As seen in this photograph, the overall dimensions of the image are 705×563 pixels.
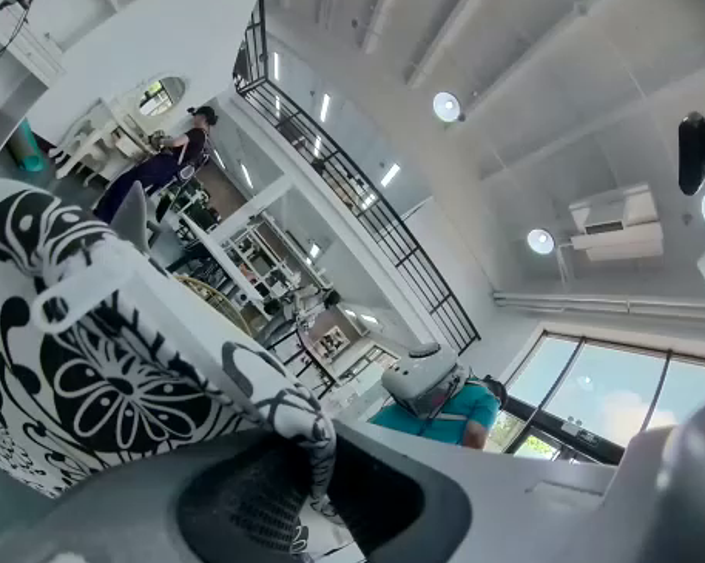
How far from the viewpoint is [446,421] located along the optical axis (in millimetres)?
902

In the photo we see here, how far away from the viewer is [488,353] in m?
4.58

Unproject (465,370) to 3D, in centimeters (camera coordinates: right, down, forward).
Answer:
(53.7, 40.3, 101.8)

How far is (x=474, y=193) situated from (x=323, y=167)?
3.57 m

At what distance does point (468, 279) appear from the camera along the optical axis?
5.41 metres

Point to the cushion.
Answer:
[48,352]

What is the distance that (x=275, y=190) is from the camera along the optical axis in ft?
12.92

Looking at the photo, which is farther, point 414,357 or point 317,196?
point 317,196

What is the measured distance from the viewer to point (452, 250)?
539.0cm

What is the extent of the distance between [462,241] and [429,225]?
907mm

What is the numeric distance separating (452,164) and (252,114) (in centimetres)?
447.2

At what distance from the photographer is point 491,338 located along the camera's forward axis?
4.89m

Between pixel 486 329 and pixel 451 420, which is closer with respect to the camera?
pixel 451 420

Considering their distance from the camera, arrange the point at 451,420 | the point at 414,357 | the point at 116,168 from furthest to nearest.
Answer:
the point at 116,168 > the point at 414,357 > the point at 451,420

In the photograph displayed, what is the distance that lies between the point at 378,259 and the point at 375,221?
0.99 meters

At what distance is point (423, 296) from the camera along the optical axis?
480.4cm

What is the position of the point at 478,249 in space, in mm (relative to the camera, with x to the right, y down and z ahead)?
(3012, -800, 5408)

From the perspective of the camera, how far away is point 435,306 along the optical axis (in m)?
4.93
